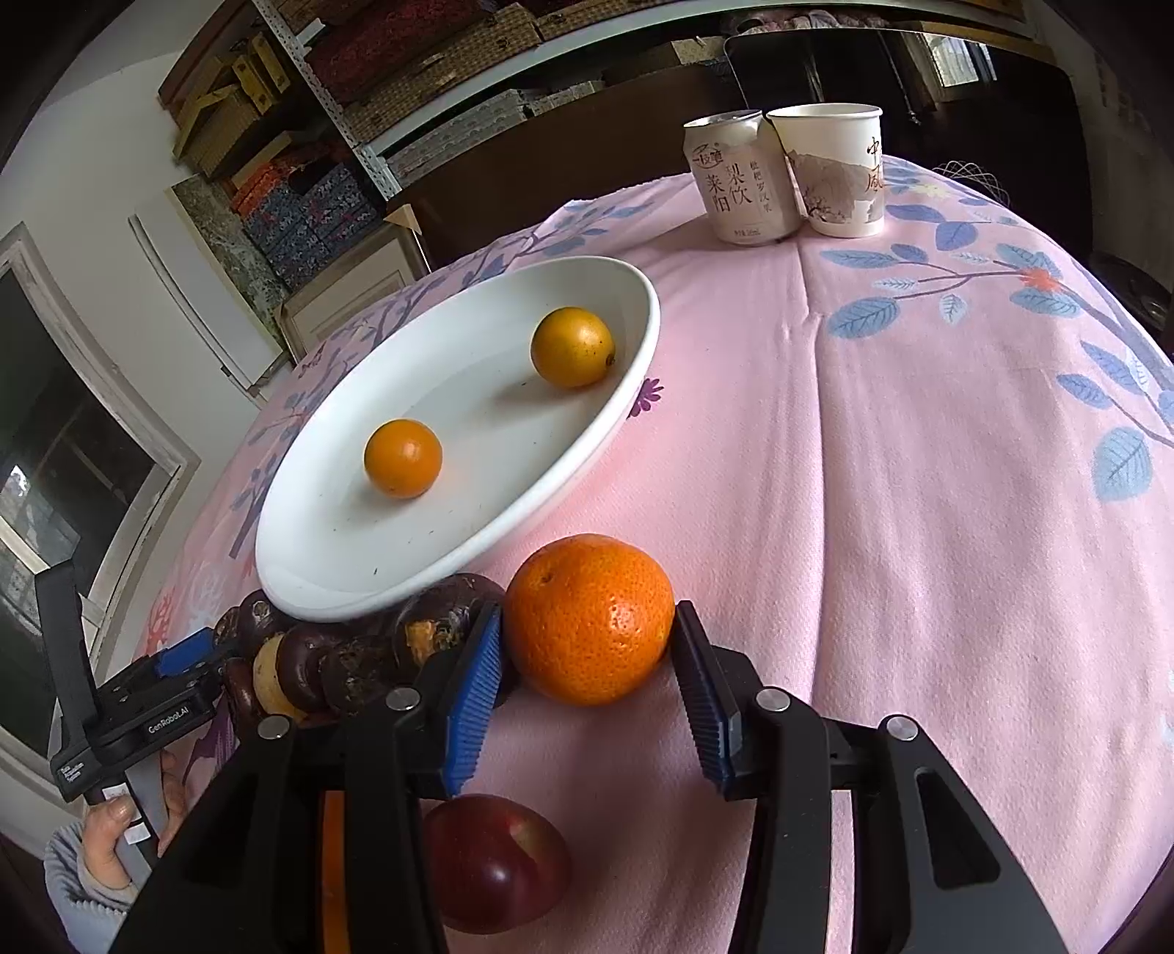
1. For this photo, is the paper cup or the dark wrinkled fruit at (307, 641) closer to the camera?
dark wrinkled fruit
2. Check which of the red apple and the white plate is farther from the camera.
white plate
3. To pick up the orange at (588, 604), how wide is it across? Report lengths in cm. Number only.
4.2
